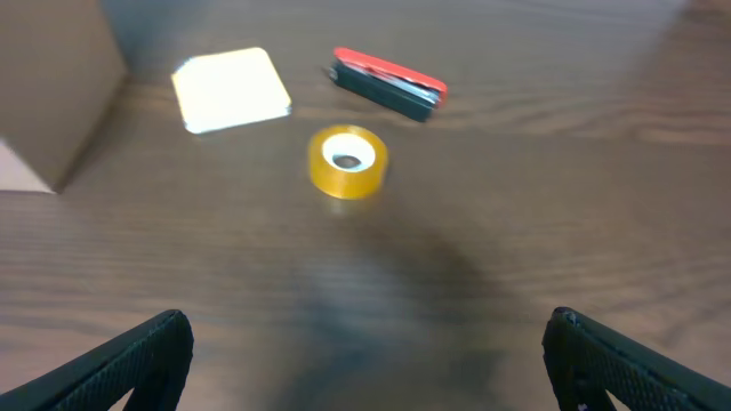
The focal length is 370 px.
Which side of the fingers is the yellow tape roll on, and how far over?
left: 0.011 meters
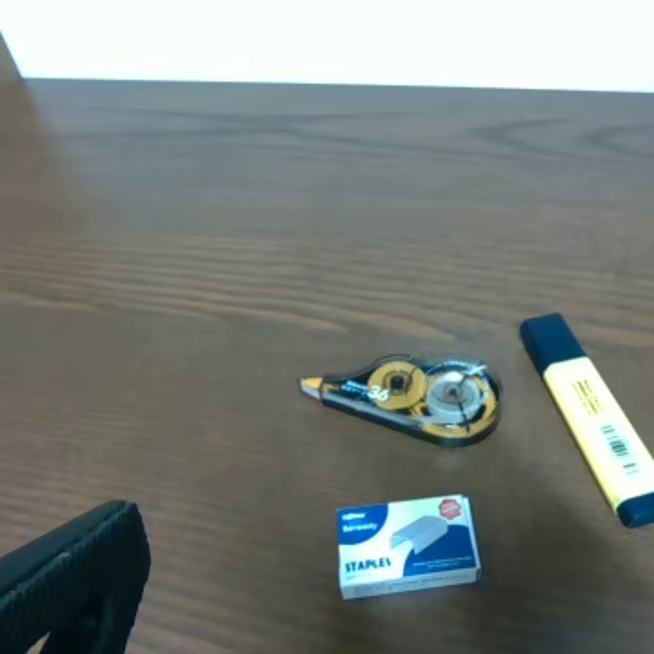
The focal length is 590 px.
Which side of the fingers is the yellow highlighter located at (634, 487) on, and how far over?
right: 0.091 meters
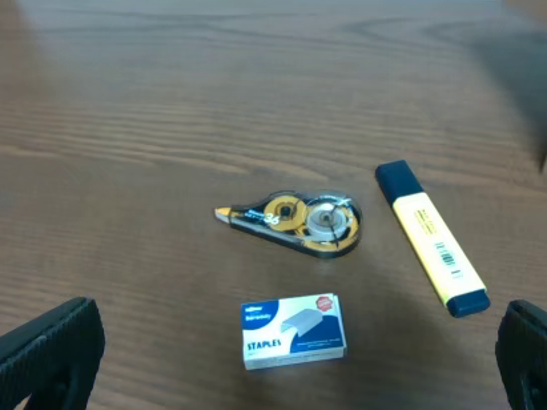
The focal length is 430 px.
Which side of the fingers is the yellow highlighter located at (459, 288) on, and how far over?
right: 0.091 meters
